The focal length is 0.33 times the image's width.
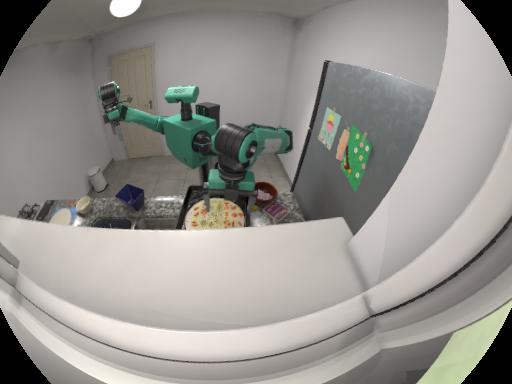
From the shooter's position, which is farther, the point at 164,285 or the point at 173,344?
the point at 164,285

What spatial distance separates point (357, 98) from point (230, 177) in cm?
49.5

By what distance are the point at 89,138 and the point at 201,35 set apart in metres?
2.396

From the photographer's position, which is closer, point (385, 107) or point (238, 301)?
point (238, 301)

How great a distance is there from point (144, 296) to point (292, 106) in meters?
2.603

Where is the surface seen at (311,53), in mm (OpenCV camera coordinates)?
(673, -1680, 1489)

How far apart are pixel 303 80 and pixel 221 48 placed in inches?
50.20

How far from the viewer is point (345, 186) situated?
1.845 ft

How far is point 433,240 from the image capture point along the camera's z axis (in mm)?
94

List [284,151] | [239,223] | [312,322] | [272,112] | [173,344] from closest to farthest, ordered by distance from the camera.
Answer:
1. [173,344]
2. [312,322]
3. [284,151]
4. [239,223]
5. [272,112]

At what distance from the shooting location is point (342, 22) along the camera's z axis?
0.846 metres

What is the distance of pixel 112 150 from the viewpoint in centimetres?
242.1

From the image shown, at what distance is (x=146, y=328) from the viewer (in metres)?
0.090

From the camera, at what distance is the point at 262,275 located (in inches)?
7.67

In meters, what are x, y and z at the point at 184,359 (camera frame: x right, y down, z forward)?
(-0.057, 0.134, 0.078)

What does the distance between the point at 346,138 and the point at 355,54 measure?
1.107 metres

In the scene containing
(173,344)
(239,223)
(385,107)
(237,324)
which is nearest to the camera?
(173,344)

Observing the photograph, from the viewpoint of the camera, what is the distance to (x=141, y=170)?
7.972 feet

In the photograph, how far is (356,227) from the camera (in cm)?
50.3

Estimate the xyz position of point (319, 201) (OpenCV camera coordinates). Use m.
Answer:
(0.295, 0.044, 0.747)

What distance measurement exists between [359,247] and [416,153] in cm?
15.2

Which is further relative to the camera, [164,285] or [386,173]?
[386,173]

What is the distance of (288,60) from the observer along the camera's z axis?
2.042 m
